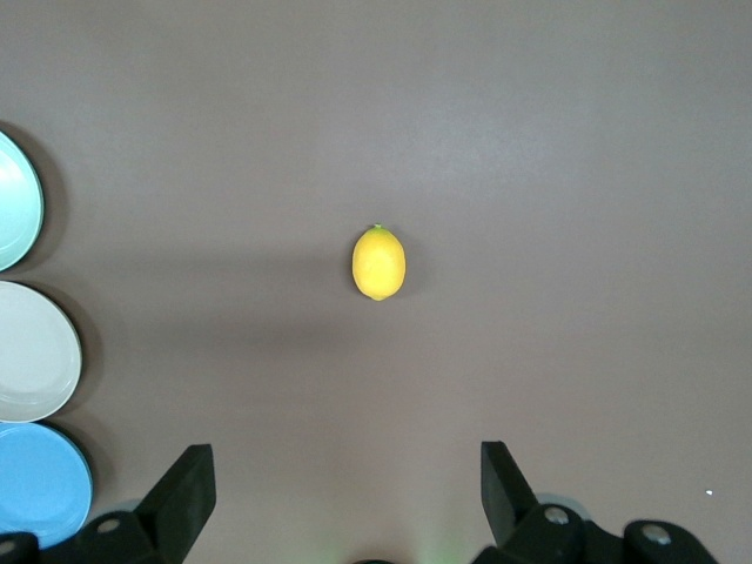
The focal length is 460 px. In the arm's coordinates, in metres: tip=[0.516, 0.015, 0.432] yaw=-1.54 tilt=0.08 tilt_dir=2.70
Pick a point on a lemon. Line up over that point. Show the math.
Lemon: pixel (380, 264)
Going straight down, the gripper lands at: (377, 277)
Gap right in the image ≈ 0.002 m
Gap up in the image ≈ 0.015 m
Image right, in the arm's axes = (cos(yaw), sin(yaw)) = (cos(-1.54), sin(-1.54)) = (0.031, -1.000)
Image up, in the arm's axes = (-sin(yaw), cos(yaw)) = (1.000, 0.031)
Move = gap right * image right + gap up * image up = 0.002 * (0.031, -1.000) + 0.015 * (1.000, 0.031) = (0.015, -0.002) m
Goal = tip + move = (0.516, 0.015) + (0.015, -0.002) = (0.531, 0.013) m
Distance to move = sqrt(0.015^2 + (-0.002)^2) = 0.015 m
Already lined up (within 0.02 m)? 0.015 < 0.02, so yes
